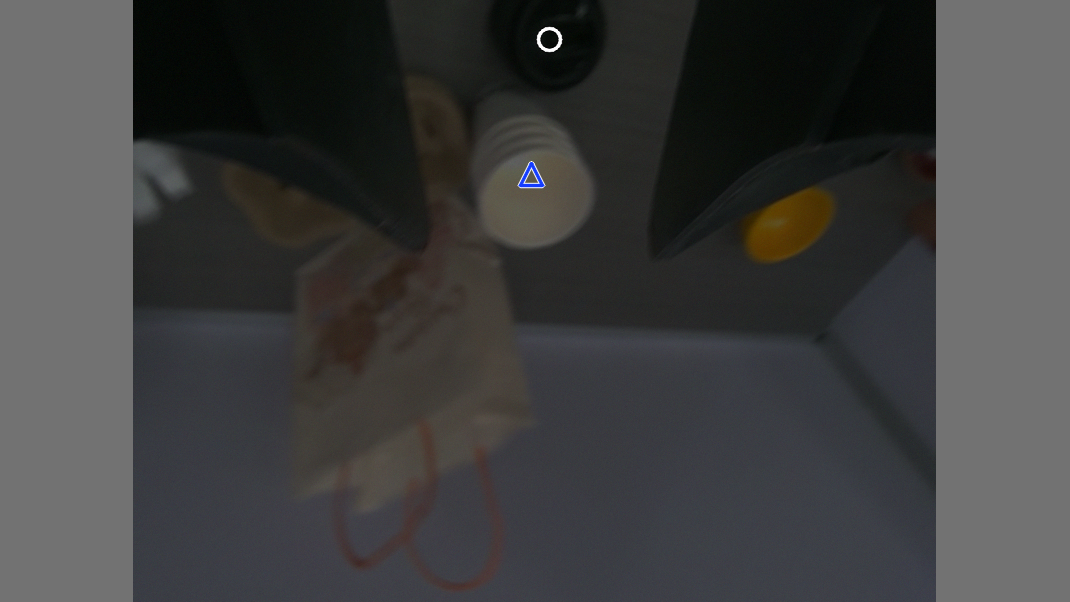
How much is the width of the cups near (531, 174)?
0.091 metres
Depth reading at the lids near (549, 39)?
0.389 metres
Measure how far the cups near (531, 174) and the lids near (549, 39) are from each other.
0.106 metres
